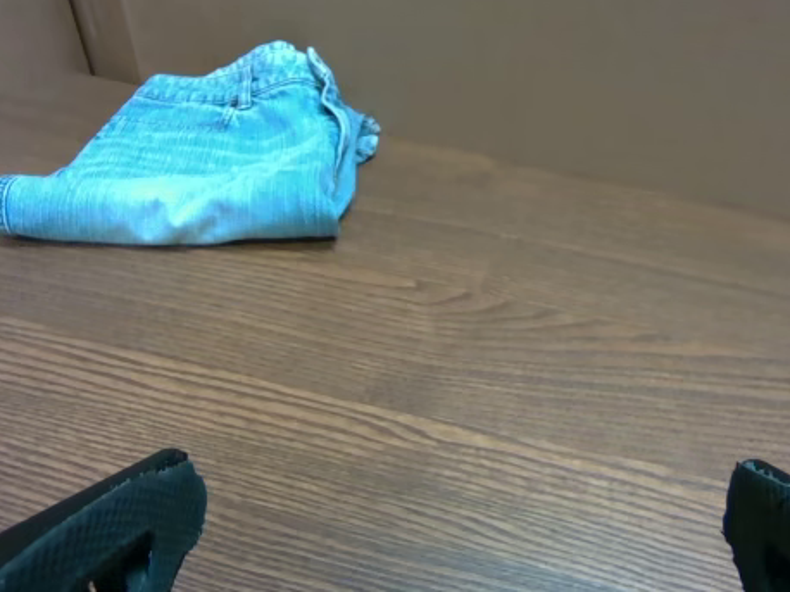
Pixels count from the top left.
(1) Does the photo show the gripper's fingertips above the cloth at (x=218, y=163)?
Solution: No
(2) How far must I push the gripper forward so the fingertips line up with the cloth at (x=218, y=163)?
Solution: Around 37.5 cm
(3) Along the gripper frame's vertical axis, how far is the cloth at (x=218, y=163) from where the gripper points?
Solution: 3.9 cm down
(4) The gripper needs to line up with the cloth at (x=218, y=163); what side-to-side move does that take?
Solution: 19.9 cm left
